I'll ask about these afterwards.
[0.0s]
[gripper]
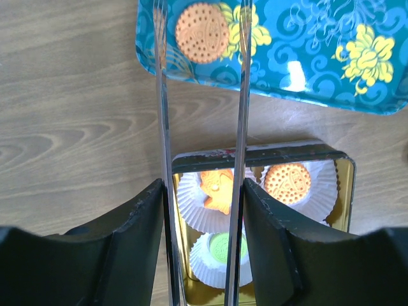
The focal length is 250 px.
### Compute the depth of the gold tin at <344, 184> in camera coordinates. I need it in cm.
23.9 cm

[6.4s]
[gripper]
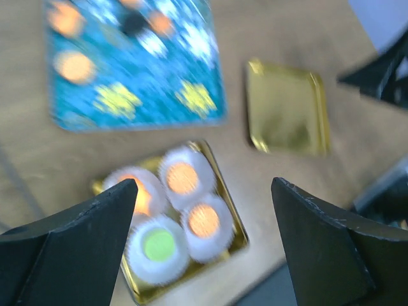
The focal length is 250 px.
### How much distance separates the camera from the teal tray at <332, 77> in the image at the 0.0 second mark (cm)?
24.2 cm

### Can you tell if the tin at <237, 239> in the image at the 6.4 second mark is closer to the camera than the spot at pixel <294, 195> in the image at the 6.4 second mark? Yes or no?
no

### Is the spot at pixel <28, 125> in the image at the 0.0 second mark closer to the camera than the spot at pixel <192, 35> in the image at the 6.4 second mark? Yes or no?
yes

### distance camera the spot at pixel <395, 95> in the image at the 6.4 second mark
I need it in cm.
35.4 cm

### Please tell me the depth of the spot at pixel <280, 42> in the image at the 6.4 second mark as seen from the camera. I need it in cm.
52.3 cm

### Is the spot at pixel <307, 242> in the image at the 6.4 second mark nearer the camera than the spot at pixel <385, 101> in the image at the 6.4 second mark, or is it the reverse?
the spot at pixel <307, 242> in the image at the 6.4 second mark

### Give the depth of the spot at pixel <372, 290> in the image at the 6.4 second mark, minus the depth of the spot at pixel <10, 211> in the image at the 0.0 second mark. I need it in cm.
-21.8 cm

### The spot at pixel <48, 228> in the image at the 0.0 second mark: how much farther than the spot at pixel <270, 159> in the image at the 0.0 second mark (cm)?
6.8 cm

